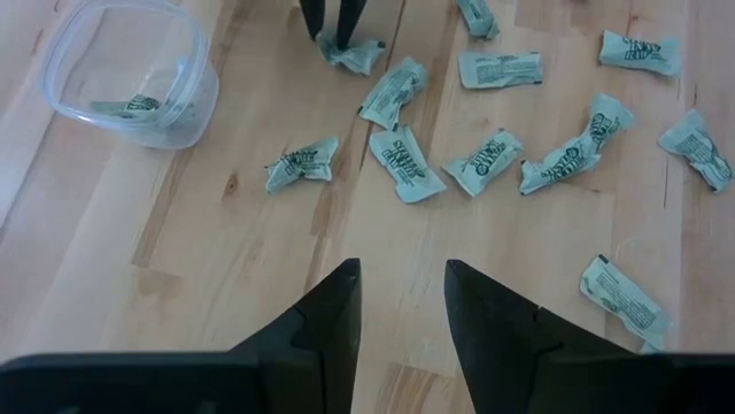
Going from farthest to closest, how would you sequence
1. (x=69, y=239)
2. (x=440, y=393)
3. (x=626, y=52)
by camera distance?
(x=626, y=52), (x=69, y=239), (x=440, y=393)

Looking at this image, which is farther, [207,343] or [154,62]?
[154,62]

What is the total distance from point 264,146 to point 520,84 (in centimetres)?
19.3

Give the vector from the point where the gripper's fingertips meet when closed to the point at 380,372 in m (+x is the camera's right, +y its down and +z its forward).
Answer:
(-0.004, 0.078, 0.115)

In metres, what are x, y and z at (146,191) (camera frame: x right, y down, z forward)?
(-0.154, -0.013, 0.253)

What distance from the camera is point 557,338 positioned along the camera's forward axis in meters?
0.062

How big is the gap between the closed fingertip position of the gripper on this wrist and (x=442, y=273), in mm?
137

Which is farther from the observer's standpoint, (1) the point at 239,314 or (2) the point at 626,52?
(2) the point at 626,52

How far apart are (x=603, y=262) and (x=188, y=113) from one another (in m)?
0.283

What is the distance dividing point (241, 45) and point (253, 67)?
0.88 inches

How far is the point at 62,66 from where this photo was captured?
27.8 centimetres

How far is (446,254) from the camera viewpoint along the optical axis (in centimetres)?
24.3

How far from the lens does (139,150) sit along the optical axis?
0.261m

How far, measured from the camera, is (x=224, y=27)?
0.288 m

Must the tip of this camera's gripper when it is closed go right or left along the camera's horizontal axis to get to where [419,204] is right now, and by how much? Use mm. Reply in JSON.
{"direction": "right", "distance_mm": 23}

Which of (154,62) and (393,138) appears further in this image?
(154,62)

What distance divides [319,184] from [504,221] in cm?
12.7

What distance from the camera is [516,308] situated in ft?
0.244

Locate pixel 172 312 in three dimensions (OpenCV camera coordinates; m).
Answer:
(-0.125, 0.064, 0.233)

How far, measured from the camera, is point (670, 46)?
27.8 centimetres

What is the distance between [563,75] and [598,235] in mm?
122

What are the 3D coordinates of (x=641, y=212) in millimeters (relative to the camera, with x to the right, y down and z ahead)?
(184, 1, 251)

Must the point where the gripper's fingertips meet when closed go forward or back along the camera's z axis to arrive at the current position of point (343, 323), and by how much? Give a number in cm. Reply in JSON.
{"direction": "back", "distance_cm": 3.7}

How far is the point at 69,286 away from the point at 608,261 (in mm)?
348

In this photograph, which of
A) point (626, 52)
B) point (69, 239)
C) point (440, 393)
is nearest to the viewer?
point (440, 393)

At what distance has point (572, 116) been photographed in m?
0.269

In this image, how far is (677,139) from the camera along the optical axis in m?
0.257
